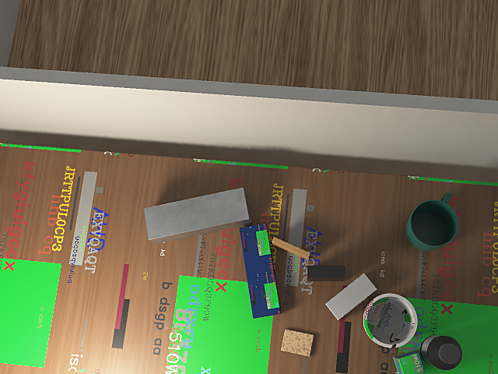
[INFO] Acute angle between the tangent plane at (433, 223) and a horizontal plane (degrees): 0
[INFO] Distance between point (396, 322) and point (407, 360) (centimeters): 10.3
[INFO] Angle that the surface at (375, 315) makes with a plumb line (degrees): 90
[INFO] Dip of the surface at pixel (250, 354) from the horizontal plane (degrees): 0
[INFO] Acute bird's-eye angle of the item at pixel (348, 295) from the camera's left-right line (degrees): 37
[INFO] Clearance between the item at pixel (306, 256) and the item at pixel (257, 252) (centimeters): 0.6
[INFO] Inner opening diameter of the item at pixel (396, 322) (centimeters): 7.4
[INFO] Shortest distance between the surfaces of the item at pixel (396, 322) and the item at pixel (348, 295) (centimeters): 1.2
